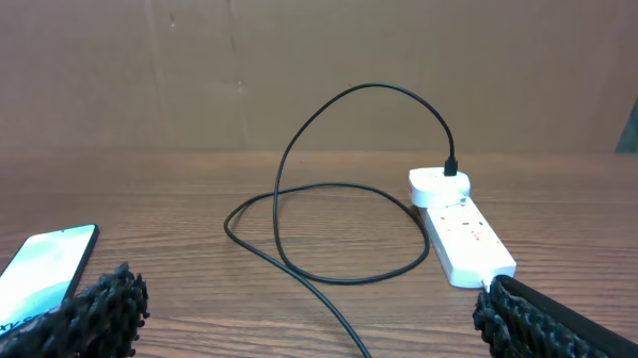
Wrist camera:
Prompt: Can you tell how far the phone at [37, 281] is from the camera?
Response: The depth is 13.4 in.

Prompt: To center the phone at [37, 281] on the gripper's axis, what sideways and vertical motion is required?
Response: Shift 11.1 in left and 7.0 in down.

